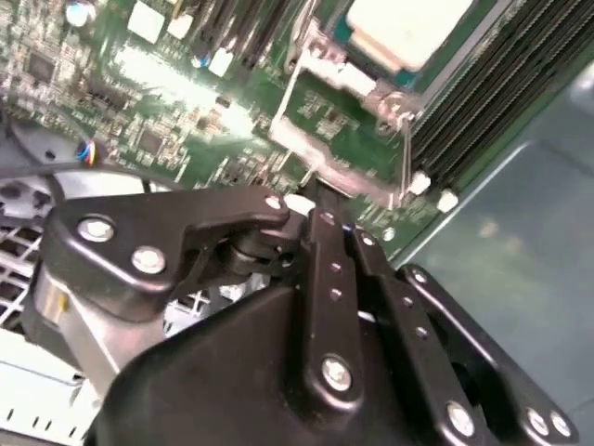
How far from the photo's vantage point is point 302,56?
0.560 ft

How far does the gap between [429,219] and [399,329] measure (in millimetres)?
154

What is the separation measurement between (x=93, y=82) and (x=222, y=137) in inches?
2.63

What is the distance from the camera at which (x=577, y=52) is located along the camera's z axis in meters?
0.172

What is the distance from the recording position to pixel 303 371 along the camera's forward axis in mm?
60

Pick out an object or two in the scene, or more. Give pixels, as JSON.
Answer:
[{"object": "wire lever", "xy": [406, 153]}]

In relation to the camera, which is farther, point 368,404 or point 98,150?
point 98,150

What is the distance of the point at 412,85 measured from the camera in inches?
6.94

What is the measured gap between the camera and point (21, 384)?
17.6 cm

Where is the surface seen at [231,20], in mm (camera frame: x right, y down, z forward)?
(-28, -88, 161)

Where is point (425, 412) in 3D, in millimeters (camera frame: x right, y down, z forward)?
(23, 34, 65)

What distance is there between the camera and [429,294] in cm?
11.3

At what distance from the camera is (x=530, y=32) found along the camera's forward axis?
167mm

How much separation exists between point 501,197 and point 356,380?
0.162 meters

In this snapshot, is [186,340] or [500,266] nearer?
[186,340]

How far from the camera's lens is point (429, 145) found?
0.195m

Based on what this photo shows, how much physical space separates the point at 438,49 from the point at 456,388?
151 mm

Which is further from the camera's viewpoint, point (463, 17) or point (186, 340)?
point (463, 17)
